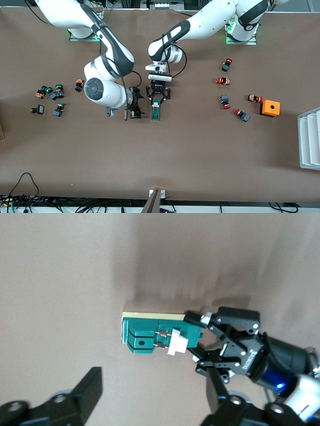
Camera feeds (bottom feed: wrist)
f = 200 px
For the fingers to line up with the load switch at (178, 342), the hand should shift 2.6 cm right.
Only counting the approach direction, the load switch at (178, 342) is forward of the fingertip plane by 12.6 cm.
